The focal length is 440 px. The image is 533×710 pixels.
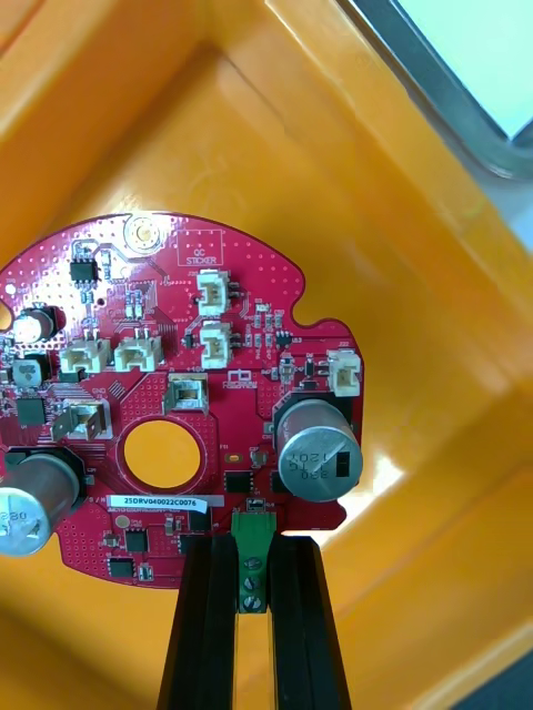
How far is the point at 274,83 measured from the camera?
0.573ft

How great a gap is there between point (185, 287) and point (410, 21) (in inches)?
6.82

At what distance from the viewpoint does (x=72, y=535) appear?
0.109 meters

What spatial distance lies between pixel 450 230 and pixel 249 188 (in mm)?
93

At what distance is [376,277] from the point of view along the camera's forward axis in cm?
21.1

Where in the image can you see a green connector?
[253, 547]

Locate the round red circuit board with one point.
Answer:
(167, 412)

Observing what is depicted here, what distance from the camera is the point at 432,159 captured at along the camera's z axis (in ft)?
0.455

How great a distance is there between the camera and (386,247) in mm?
208

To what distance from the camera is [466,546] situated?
9.22 inches

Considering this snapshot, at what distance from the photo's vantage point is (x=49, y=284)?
0.093 meters

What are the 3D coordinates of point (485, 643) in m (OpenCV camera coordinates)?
(0.106, 0.138, 0.199)

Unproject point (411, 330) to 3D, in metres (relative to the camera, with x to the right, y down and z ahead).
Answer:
(0.078, -0.007, 0.219)

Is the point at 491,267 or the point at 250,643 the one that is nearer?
the point at 491,267

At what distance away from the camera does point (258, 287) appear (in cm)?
9.3

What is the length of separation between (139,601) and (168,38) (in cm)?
28.7

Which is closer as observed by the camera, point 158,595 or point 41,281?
point 41,281

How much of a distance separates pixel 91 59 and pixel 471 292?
0.552 ft

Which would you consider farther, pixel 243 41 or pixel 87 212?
pixel 87 212
